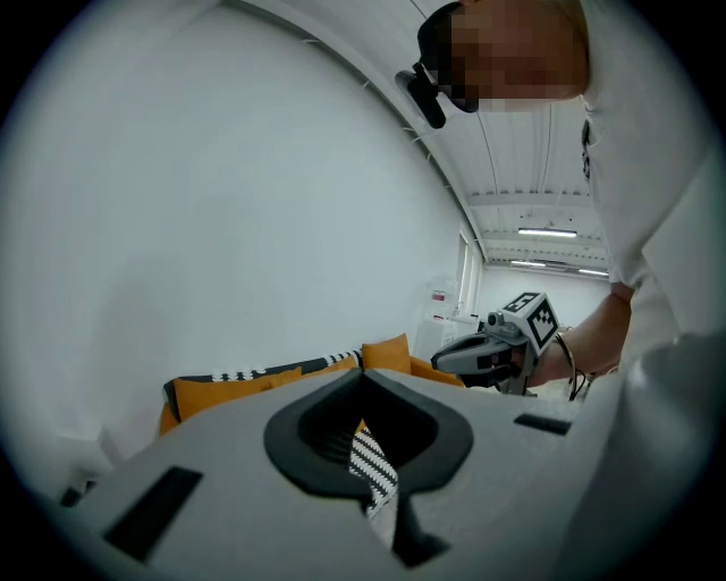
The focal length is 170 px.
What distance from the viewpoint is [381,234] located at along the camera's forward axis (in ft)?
3.996

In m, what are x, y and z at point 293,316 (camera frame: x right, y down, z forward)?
(-0.354, 0.133, 0.818)

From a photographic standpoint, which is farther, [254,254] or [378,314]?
[378,314]

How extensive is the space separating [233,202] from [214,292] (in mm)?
367

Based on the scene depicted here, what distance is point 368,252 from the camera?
44.77 inches

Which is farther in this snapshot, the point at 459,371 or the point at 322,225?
the point at 322,225

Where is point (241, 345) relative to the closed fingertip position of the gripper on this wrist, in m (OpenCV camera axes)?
(-0.547, 0.193, 0.529)

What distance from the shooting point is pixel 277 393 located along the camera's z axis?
0.074 m

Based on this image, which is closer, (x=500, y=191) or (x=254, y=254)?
(x=254, y=254)

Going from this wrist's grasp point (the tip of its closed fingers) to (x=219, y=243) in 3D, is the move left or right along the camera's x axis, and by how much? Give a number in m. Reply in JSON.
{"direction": "left", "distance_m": 0.572}

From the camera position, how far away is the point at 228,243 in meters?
0.567

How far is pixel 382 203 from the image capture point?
3.908ft

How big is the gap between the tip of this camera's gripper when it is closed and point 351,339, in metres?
1.034

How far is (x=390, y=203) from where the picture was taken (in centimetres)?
125.6

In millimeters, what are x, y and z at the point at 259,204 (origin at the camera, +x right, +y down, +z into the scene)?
(-455, -369, 632)

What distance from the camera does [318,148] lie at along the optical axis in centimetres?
77.7

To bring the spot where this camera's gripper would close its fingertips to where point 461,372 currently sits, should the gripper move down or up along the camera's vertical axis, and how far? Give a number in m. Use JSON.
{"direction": "down", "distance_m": 0.061}

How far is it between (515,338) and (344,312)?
92.5 centimetres

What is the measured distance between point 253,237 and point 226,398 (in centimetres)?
67.0

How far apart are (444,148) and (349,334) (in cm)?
239.4

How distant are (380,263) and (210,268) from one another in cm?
101.5

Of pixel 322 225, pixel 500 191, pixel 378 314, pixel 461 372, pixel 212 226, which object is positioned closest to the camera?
pixel 461 372

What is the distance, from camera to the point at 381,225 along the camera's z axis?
120.7cm

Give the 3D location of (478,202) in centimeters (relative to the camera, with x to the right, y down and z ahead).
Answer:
(191.8, -146.6, 238.4)

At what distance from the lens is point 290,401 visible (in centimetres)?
6.8

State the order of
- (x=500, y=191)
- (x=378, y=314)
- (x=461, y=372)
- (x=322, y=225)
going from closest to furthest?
(x=461, y=372) < (x=322, y=225) < (x=378, y=314) < (x=500, y=191)

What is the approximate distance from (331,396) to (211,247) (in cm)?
75.2
